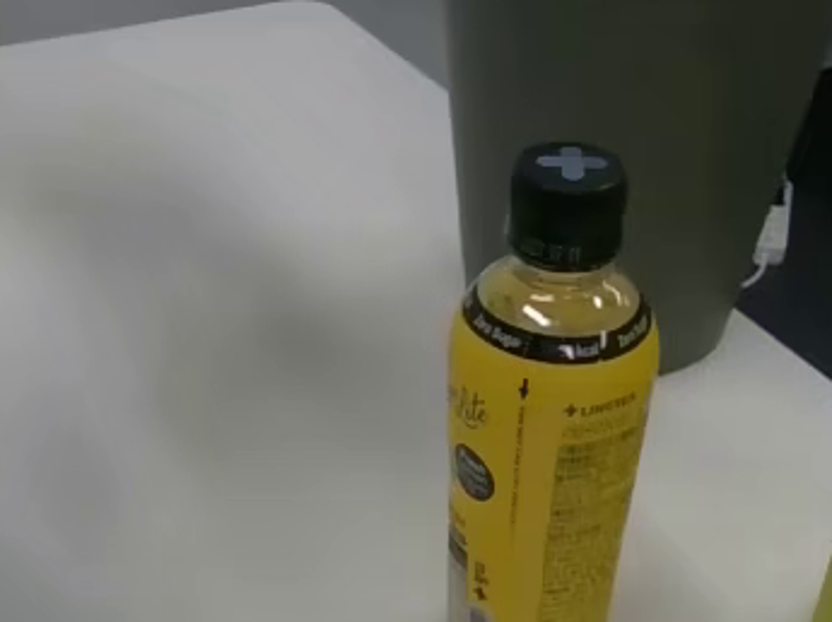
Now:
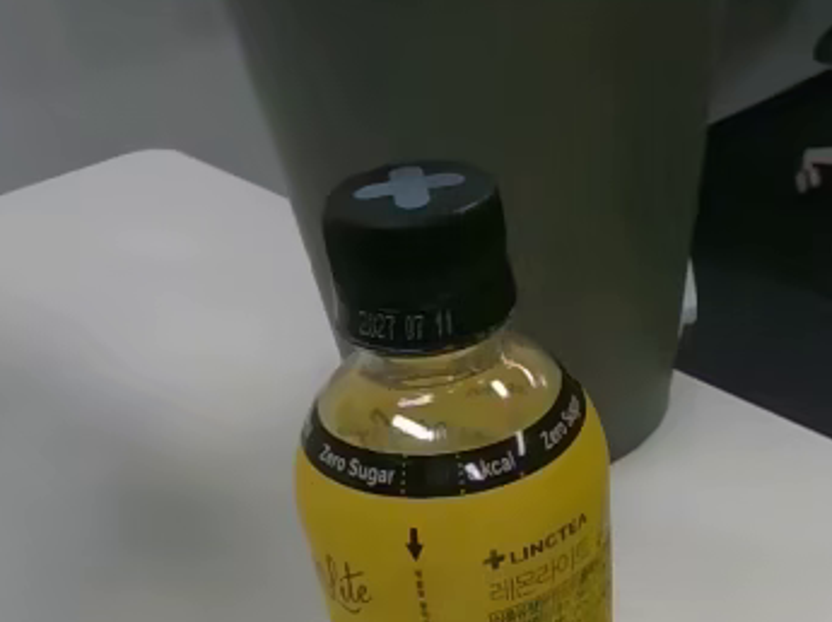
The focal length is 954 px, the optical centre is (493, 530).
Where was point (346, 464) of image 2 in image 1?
[491, 329]
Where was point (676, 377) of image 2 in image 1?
[734, 315]
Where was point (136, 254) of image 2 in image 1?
[286, 106]
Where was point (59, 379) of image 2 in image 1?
[212, 208]
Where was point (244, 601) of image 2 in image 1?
[349, 423]
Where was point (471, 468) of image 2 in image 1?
[569, 349]
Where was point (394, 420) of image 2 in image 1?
[525, 307]
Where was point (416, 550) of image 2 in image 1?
[524, 393]
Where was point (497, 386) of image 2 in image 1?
[596, 300]
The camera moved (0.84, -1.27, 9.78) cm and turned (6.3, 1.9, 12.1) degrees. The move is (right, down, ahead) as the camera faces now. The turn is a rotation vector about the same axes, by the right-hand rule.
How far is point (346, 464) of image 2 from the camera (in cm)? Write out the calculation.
Match in image 1: (491, 329)
Lens distortion: small
Corrected for the turn = (491, 329) rotated by (-6.3, -1.9, -12.1) degrees = (429, 444)
Disparity in x = 429 - 346 = 83 px
Pixels from centre = 429 - 493 = -64 px
Depth = (focal length * move right - pixels from centre * move ahead) / disparity = (954 * 0.84 - (-64) * 9.78) / 83 = (801.36 - (-625.92)) / 83 = 1427.28 / 83 = 17.2 cm
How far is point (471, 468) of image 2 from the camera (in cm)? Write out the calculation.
Match in image 1: (569, 349)
Lens distortion: small
Corrected for the turn = (569, 349) rotated by (-6.3, -1.9, -12.1) degrees = (509, 447)
Disparity in x = 509 - 471 = 38 px
Pixels from centre = 509 - 493 = 16 px
Depth = (focal length * move right - pixels from centre * move ahead) / disparity = (954 * 0.84 - 16 * 9.78) / 38 = (801.36 - 156.48) / 38 = 644.88 / 38 = 17.0 cm
